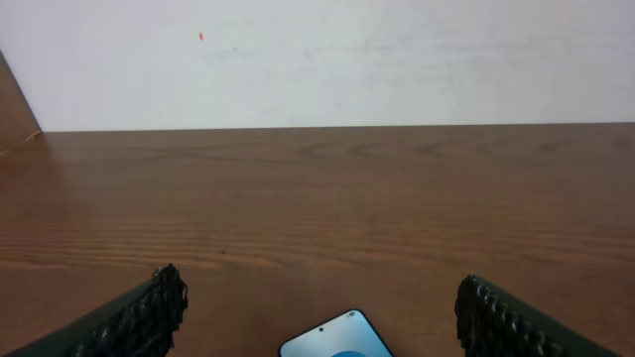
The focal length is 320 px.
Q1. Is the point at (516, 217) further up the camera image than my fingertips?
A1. Yes

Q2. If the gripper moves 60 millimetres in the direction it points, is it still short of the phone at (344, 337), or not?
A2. Yes

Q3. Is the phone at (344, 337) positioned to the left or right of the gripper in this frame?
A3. right

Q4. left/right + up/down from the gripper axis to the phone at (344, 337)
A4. Right: 20 millimetres and down: 146 millimetres

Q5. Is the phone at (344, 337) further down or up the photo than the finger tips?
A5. Down

